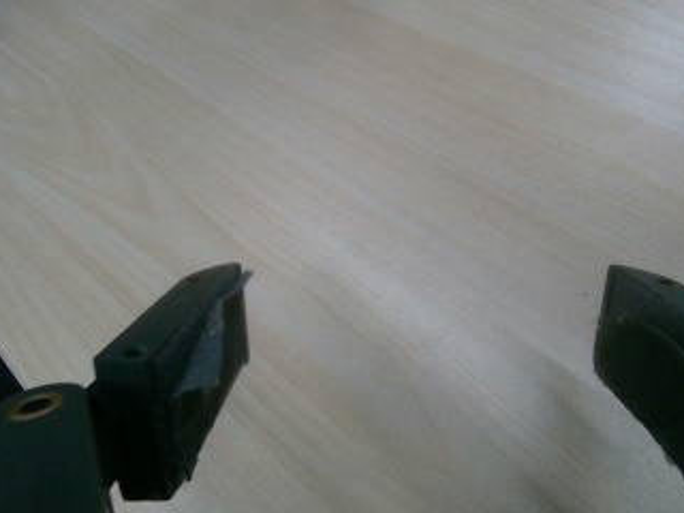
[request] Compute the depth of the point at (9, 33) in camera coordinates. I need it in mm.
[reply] About 254 millimetres.
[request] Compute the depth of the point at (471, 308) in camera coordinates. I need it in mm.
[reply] About 132 millimetres.
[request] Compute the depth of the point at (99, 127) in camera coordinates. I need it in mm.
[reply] About 204 millimetres.
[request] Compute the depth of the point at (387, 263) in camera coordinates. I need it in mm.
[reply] About 145 millimetres.
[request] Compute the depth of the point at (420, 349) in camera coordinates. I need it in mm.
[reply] About 130 millimetres.
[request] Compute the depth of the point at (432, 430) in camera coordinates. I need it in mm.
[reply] About 119 millimetres.
